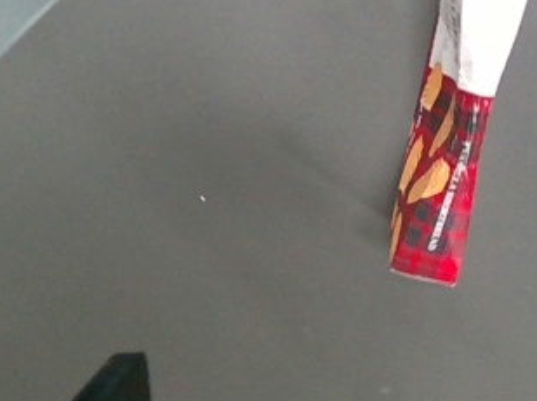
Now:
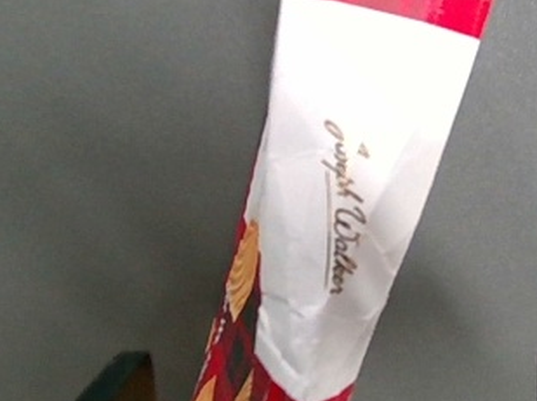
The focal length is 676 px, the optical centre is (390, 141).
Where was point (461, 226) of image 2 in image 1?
[531, 70]
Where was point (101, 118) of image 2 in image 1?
[359, 23]
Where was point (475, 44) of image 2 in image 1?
out of view
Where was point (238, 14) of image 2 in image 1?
out of view
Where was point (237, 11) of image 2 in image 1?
out of view
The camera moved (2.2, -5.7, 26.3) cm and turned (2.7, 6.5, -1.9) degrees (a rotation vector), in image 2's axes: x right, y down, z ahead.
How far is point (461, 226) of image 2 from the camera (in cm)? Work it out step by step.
Same point in image 1: (531, 70)
Lens distortion: small
With the camera's turn undone = (531, 70) rotated by (-2.7, -6.5, 1.9) degrees = (454, 106)
Shift in y = 106 - 226 = -120 px
Pixels from centre = 106 - 141 = -35 px
Depth = (focal length * move down - pixels from centre * move ahead) / shift = (676 * (-5.7) - (-35) * 26.3) / (-120) = (-3853.2 - (-920.5)) / (-120) = -2932.7 / (-120) = 24.4 cm
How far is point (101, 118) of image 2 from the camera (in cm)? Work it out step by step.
Same point in image 1: (359, 23)
Lens distortion: small
With the camera's turn undone = (359, 23) rotated by (-2.7, -6.5, 1.9) degrees = (285, 52)
Shift in x = 285 - 101 = 184 px
Pixels from centre = 285 - 390 = -105 px
Depth = (focal length * move right - pixels from centre * move ahead) / shift = (676 * 2.2 - (-105) * 26.3) / 184 = (1487.2 - (-2761.5)) / 184 = 4248.7 / 184 = 23.1 cm
